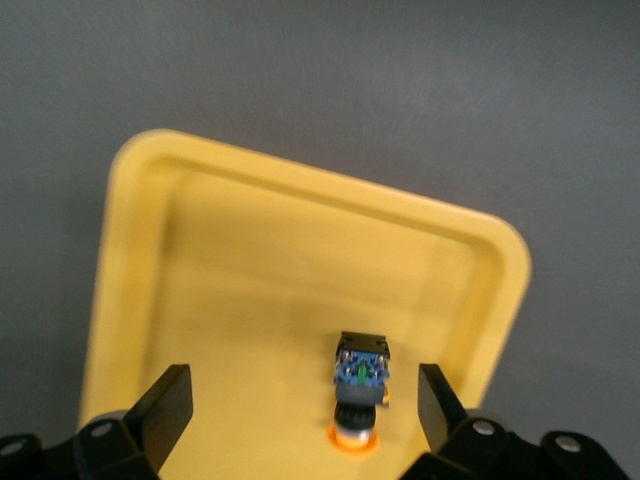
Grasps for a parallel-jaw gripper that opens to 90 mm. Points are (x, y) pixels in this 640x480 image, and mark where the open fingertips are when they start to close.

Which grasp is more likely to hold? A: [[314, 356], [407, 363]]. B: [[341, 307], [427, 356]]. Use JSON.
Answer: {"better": "A", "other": "slips"}

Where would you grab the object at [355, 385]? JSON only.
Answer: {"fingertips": [[321, 383], [401, 391]]}

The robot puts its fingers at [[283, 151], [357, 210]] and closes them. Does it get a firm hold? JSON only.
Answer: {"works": false, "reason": "too_narrow"}

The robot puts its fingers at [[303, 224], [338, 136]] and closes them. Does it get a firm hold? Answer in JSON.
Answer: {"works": true}

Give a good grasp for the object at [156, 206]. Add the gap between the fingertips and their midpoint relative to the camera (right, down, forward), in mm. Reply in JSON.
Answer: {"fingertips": [[286, 127], [309, 221]], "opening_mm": 63, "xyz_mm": [-16, -43, 254]}

